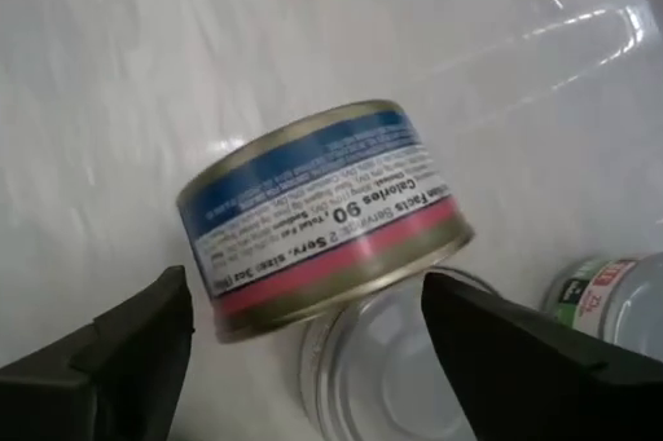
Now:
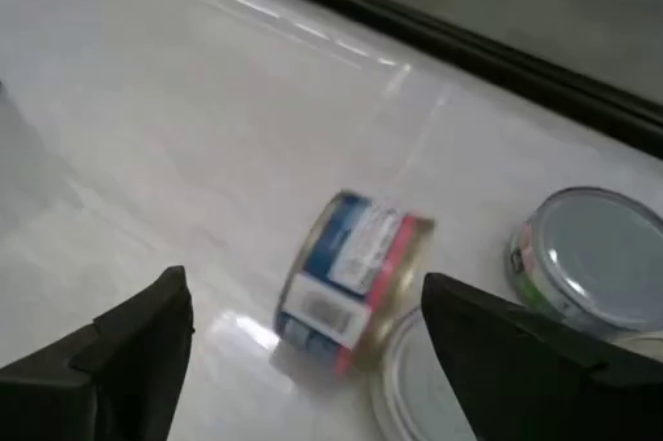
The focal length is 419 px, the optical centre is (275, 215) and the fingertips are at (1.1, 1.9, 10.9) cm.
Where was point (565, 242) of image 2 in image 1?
[651, 302]
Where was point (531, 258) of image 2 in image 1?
[595, 298]
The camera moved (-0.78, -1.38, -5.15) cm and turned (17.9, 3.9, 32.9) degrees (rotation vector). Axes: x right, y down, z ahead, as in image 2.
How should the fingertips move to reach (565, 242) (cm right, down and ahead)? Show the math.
Same point in image 1: (651, 302)
Lens distortion: small
Corrected for the turn = (651, 302) rotated by (-17.9, -3.9, -32.9) degrees = (637, 217)
Shift in x = 637 - 565 = 72 px
Pixels from centre = 637 - 275 = 362 px
Depth = (focal length * move right - pixels from centre * move ahead) / shift = (419 * (-0.78) - 362 * (-5.15)) / 72 = (-326.82 - (-1864.3)) / 72 = 1537.48 / 72 = 21.4 cm
Right of the camera = (x - centre x) * depth / focal length = (565 - 275) * 21.4 / 419 = 14.8 cm
Down from the camera = (y - centre y) * depth / focal length = (242 - 215) * 21.4 / 419 = 1.4 cm
Offset = (right, down, depth) - fingertips = (14.8, 1.4, 21.4) - (1.1, 1.9, 10.9) = (13.7, -0.5, 10.5) cm
If I closed now, would that point be between the fingertips? no
